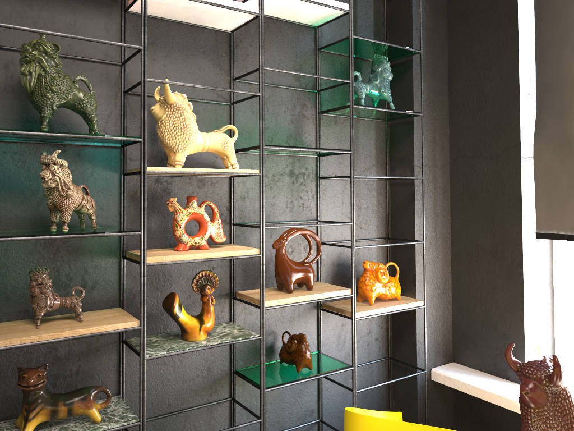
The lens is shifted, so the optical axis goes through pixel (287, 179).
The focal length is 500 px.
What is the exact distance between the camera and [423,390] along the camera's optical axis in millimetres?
2699

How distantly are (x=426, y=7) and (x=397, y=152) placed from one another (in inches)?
33.1

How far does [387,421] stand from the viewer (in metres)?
1.39

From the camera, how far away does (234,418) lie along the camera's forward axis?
7.40 feet

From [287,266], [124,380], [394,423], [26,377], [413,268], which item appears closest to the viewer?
[394,423]

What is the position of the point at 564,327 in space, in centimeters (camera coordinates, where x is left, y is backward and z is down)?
(-145, -260, 78)

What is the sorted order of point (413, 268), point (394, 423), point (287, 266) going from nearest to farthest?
point (394, 423) < point (287, 266) < point (413, 268)

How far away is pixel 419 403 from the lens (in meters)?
2.68

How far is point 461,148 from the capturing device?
2.81m

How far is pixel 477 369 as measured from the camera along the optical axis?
8.88ft

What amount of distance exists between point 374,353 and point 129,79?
1918 millimetres

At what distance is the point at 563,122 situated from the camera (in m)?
2.34

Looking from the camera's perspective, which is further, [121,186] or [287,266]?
[287,266]

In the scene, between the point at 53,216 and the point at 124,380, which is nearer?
the point at 53,216

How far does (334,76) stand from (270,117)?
1.57 feet

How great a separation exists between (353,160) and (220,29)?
86 centimetres

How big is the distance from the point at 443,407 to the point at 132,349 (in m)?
1.83

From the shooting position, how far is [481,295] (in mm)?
2692

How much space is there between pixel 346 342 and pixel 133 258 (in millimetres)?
1293

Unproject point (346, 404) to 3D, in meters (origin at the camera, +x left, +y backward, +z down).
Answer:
(-0.31, -2.63, 1.19)

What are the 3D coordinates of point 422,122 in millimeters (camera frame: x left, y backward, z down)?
(-717, -2627, -301)

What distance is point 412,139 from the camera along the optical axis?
272cm

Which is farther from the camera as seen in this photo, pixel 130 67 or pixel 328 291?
pixel 328 291
